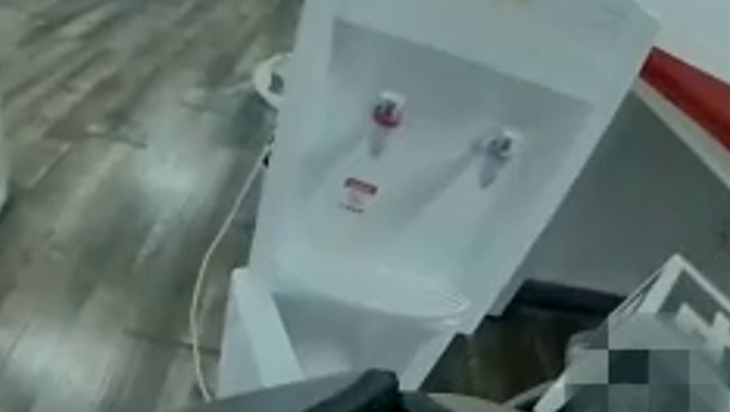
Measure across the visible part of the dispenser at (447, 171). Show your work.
Real span ≈ 28.8 cm
Edges: (279, 119), (559, 206)
Apparent span = √((559 − 279)² + (206 − 119)²) = 293 px
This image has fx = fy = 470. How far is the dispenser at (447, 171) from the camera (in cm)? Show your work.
Distance = focal length × real span / apparent span = 470 × 28.8 / 293 = 46.2 cm
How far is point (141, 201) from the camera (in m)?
1.10
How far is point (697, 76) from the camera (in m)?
0.73
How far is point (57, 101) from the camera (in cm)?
132.1
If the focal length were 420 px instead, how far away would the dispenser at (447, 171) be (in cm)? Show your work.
Distance = focal length × real span / apparent span = 420 × 28.8 / 293 = 41.3 cm
